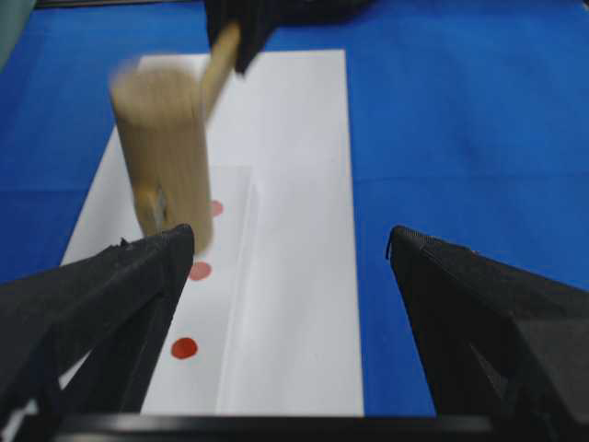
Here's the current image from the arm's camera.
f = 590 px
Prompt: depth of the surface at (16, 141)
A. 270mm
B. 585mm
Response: B

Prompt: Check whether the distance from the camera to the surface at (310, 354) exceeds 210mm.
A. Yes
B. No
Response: A

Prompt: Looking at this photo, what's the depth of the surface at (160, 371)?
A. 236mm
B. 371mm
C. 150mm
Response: B

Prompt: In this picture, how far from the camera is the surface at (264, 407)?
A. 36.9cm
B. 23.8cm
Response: A

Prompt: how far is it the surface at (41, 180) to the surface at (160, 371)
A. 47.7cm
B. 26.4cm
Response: B

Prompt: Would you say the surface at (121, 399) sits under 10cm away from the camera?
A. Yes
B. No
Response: B

